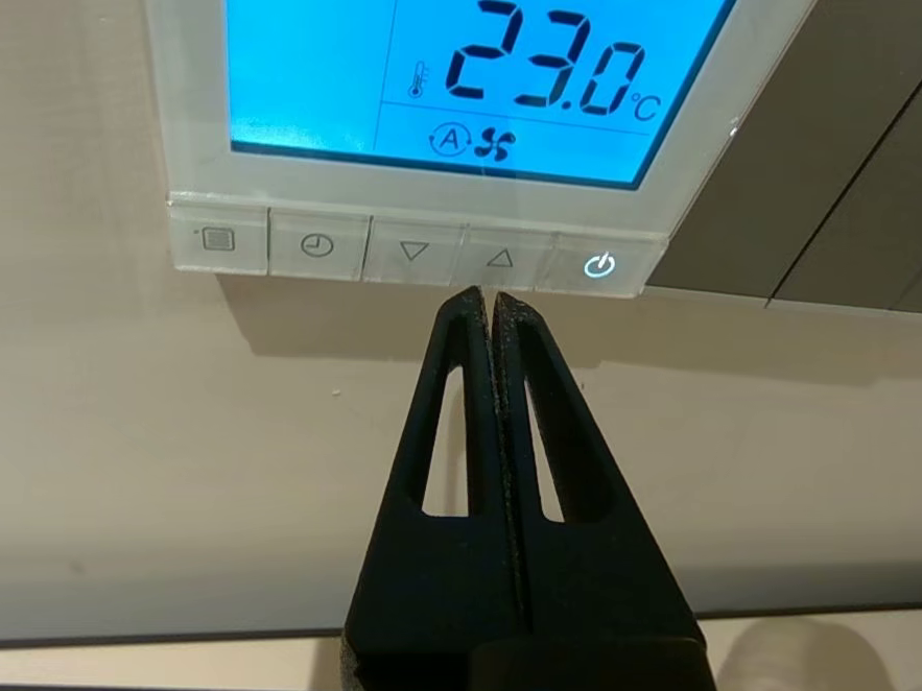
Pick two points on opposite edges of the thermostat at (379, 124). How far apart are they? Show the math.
Actual size: about 8.6 cm
Edges: (162, 124), (740, 124)
Size in pixels = 740 - 162 = 578 px
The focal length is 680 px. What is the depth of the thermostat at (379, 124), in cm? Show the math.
Depth = focal length * actual size / size in pixels = 680 * 8.6 / 578 = 10.1 cm
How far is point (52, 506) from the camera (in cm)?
21.0
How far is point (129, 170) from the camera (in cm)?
12.0
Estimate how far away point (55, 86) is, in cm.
10.7
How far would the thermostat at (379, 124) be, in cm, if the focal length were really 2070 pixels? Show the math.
Depth = focal length * actual size / size in pixels = 2070 * 8.6 / 578 = 30.8 cm
